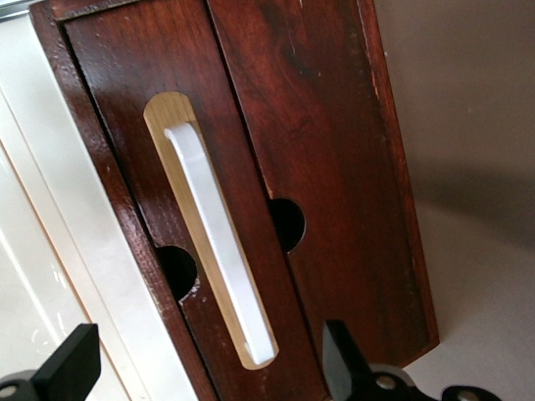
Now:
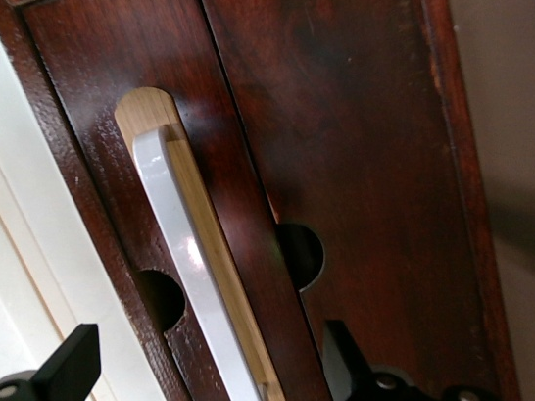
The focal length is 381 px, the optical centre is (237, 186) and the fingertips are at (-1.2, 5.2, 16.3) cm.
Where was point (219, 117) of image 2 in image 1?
[226, 116]
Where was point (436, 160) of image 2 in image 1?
[377, 147]
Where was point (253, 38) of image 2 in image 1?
[252, 56]
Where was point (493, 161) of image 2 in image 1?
[413, 146]
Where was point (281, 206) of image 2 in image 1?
[274, 185]
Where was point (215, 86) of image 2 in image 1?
[222, 92]
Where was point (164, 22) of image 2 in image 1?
[183, 40]
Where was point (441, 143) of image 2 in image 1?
[380, 135]
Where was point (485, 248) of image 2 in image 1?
[410, 211]
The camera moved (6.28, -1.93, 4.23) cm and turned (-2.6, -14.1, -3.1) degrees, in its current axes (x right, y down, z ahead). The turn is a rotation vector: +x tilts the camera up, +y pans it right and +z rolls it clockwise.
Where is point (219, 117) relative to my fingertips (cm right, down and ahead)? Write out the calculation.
In image 1: (226, 116)
Lens distortion: small
With the camera's turn undone = (226, 116) rotated by (2.6, 14.1, 3.1) degrees = (326, 98)
Disparity in x = 326 - 219 = 107 px
Pixels from centre = 326 - 237 = 89 px
Depth = (focal length * move right - pixels from centre * move ahead) / disparity = (381 * 6.28 - 89 * 4.23) / 107 = (2392.68 - 376.47) / 107 = 2016.21 / 107 = 18.8 cm
Right of the camera = (x - centre x) * depth / focal length = (219 - 237) * 18.8 / 381 = -0.9 cm
Down from the camera = (y - centre y) * depth / focal length = (117 - 186) * 18.8 / 381 = -3.4 cm
Offset = (right, down, depth) - fingertips = (-0.9, -3.4, 18.8) - (-1.2, 5.2, 16.3) = (0.3, -8.6, 2.5) cm
Is that point where the fingertips would close? no
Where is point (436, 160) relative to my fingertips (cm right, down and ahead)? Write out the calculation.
In image 1: (377, 147)
Lens distortion: small
With the camera's turn undone = (377, 147) rotated by (2.6, 14.1, 3.1) degrees = (501, 134)
Disparity in x = 501 - 436 = 65 px
Pixels from centre = 501 - 237 = 264 px
Depth = (focal length * move right - pixels from centre * move ahead) / disparity = (381 * 6.28 - 264 * 4.23) / 65 = (2392.68 - 1116.72) / 65 = 1275.96 / 65 = 19.6 cm
Right of the camera = (x - centre x) * depth / focal length = (436 - 237) * 19.6 / 381 = 10.2 cm
Down from the camera = (y - centre y) * depth / focal length = (160 - 186) * 19.6 / 381 = -1.3 cm
Offset = (right, down, depth) - fingertips = (10.2, -1.3, 19.6) - (-1.2, 5.2, 16.3) = (11.4, -6.5, 3.3) cm
Is that point where the fingertips would close? no
